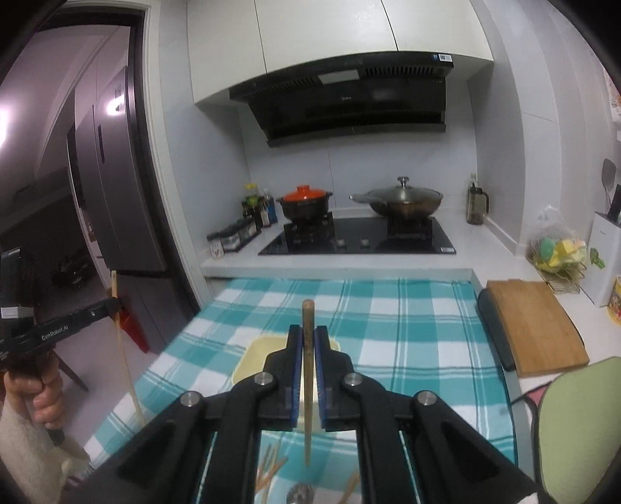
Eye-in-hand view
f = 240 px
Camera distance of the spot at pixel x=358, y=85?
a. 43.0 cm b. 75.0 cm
b.
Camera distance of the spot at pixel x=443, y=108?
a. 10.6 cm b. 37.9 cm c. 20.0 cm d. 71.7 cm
d.
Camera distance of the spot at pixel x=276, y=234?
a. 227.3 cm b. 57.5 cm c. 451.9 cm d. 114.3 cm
d.
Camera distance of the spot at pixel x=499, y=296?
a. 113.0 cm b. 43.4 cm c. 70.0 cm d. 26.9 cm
b.
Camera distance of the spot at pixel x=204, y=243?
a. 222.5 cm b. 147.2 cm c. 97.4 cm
c.
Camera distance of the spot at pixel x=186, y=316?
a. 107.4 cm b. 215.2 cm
a.
